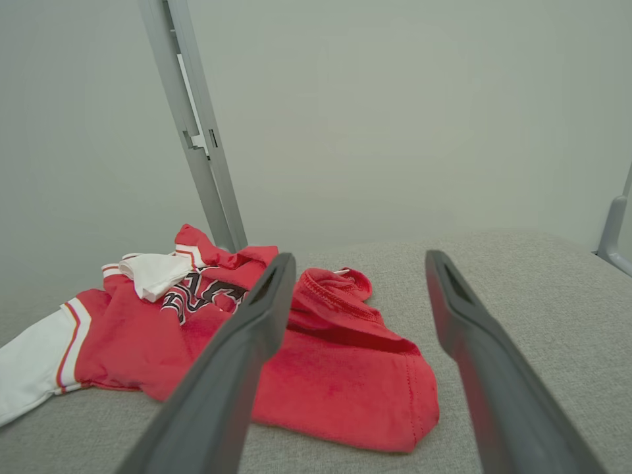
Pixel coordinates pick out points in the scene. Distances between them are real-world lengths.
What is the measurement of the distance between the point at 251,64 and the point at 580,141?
2.419ft

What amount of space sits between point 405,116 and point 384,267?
0.41m

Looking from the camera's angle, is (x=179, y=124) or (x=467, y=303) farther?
(x=179, y=124)

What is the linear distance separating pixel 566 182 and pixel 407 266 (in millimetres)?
629

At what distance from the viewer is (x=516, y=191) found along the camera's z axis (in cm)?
73.1

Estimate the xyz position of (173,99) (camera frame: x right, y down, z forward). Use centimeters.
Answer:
(-27.5, -26.7, 65.4)

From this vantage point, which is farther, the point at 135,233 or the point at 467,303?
the point at 135,233

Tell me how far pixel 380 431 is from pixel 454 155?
639mm

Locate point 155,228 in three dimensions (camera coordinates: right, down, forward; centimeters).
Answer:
(-36.1, -1.8, 77.1)

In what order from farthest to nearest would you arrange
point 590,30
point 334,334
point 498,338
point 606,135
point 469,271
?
1. point 606,135
2. point 590,30
3. point 469,271
4. point 334,334
5. point 498,338

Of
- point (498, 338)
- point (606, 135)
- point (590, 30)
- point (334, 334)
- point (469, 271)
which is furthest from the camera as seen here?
point (606, 135)

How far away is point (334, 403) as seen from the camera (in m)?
0.22

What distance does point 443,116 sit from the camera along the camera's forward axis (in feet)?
2.15

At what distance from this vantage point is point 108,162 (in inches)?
27.72

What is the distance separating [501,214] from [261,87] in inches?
24.29

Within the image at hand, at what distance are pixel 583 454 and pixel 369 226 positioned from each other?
0.72 meters

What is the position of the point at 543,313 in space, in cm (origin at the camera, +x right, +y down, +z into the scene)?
(21.0, 7.1, 27.9)

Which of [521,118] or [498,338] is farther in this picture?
[521,118]

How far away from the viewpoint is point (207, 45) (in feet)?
1.98

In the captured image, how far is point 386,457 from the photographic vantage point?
192 mm

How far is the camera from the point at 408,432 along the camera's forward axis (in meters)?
0.19

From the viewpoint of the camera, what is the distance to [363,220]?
0.76 metres

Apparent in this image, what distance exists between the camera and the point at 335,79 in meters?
0.63
